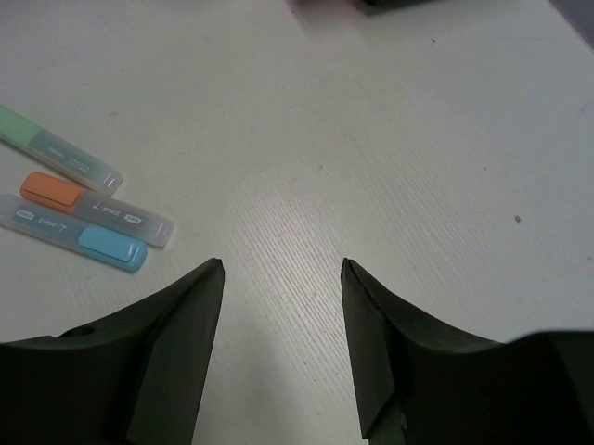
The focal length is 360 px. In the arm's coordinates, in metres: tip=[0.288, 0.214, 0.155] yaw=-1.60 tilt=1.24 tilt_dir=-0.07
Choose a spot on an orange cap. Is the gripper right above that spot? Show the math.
Orange cap: pixel (57, 194)
Spot straight below the gripper: (266, 311)
Gap right in the picture: about -0.162 m
Gap up in the picture: about 0.080 m
Picture right, in the arm's axes = (cos(yaw), sin(yaw)) = (cos(-1.60), sin(-1.60)) = (-0.029, -1.000)
Picture up, in the arm's axes = (-sin(yaw), cos(yaw)) = (1.000, -0.029)
Move = gap right * picture right + gap up * picture up = -0.162 * (-0.029, -1.000) + 0.080 * (1.000, -0.029) = (0.085, 0.160) m
New position = tip + move = (0.288, 0.214) + (0.085, 0.160) = (0.373, 0.374) m
Length of the move = sqrt(0.085^2 + 0.160^2) = 0.181 m
Lined up (within 0.02 m)? 0.181 >= 0.02, so no
